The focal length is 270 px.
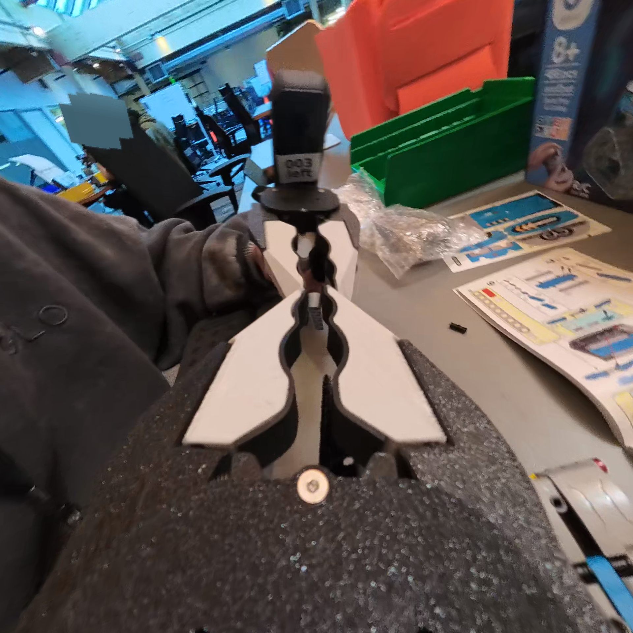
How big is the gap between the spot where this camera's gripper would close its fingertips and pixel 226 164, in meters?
1.48

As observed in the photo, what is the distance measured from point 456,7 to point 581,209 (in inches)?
16.57

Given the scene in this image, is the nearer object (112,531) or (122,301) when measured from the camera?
(112,531)

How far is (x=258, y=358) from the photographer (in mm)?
87

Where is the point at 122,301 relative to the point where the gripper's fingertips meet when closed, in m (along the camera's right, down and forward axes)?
(-0.255, -0.004, 0.197)

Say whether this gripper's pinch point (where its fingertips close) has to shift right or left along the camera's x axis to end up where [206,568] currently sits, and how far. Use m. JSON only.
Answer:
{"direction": "left", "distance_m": 0.016}

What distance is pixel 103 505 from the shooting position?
0.05 meters

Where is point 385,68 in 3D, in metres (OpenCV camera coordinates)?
(0.126, -0.455, 0.488)

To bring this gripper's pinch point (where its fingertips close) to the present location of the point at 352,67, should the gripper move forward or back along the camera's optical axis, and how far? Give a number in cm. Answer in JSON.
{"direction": "forward", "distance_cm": 40.2}

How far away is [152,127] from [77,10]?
12.107ft

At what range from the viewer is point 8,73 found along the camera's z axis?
4180 millimetres

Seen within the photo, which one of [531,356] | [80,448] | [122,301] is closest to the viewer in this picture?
[531,356]

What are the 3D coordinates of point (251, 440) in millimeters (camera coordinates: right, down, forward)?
(-16, 30, 65)

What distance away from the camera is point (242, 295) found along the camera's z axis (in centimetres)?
37.4

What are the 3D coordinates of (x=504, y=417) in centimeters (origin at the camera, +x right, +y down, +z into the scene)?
(14.2, 7.6, 20.1)

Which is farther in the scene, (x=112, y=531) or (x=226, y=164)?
(x=226, y=164)

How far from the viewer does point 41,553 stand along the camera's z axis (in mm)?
199

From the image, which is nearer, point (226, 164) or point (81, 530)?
point (81, 530)

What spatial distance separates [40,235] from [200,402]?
37.0 centimetres

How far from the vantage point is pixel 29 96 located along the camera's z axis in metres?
4.33

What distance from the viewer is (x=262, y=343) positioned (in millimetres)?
94

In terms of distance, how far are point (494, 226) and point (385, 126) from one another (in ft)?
1.07

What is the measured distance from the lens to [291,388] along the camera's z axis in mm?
77

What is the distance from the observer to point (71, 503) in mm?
229

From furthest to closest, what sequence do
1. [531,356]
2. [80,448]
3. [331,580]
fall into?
[80,448], [531,356], [331,580]

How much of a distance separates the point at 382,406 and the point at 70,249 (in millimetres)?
403

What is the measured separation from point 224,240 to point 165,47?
22.695 ft
